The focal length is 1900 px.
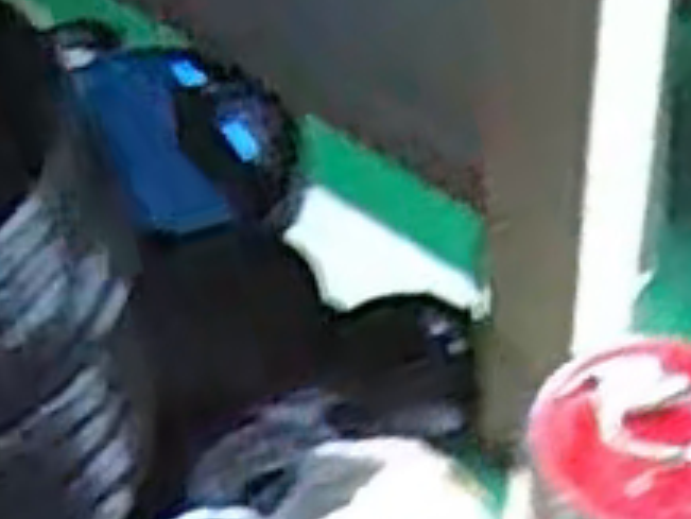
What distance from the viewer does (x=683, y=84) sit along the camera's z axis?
857mm

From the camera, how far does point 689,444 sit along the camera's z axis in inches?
18.70

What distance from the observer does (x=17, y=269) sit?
0.53 metres

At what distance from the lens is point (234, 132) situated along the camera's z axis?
2.462ft

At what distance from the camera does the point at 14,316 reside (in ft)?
1.79

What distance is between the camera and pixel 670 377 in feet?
1.66

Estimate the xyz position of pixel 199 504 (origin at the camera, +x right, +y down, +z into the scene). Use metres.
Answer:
(-0.049, 0.082, 0.636)

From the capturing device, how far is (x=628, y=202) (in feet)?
1.98

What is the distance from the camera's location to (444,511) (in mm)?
634

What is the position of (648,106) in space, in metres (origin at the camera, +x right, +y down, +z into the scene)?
(0.090, -0.046, 0.577)

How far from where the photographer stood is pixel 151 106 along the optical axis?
28.33 inches
